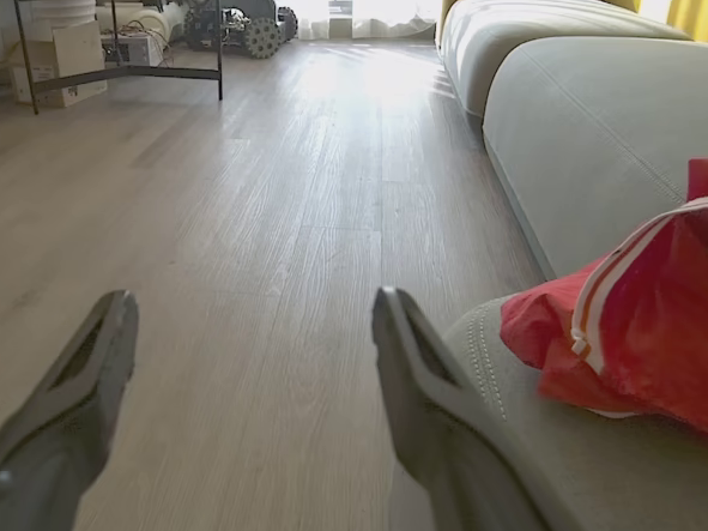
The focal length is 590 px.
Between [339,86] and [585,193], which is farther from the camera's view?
[339,86]

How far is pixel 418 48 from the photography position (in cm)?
340.5

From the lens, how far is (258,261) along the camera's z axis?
122.3cm

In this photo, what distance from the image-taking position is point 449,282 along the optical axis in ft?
3.927

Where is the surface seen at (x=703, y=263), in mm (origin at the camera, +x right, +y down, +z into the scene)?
(170, -2, 327)

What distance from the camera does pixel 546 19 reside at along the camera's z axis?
177.4 cm

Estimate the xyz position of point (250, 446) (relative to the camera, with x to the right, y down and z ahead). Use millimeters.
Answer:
(-137, 238, 800)

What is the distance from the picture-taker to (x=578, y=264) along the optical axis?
917 millimetres

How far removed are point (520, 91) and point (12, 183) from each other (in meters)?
1.331

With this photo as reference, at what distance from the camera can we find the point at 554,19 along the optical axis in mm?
1771

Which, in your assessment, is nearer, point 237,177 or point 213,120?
point 237,177

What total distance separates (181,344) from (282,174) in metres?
0.797

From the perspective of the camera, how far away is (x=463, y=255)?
1298 millimetres

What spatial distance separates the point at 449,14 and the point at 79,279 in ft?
7.062

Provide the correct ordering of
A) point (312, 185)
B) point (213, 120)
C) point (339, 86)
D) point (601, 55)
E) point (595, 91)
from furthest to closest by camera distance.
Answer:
point (339, 86)
point (213, 120)
point (312, 185)
point (601, 55)
point (595, 91)

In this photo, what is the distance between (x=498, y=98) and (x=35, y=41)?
169.6 centimetres

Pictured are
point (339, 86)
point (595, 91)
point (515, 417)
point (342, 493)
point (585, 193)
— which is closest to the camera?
point (515, 417)

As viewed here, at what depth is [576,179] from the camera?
3.168 ft

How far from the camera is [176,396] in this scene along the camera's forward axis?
2.843 ft

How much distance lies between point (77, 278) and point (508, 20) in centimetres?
143.1

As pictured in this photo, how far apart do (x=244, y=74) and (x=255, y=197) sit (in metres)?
1.503

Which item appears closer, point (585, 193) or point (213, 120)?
point (585, 193)

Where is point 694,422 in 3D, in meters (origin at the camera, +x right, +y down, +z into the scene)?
(0.159, 0.073, 0.321)
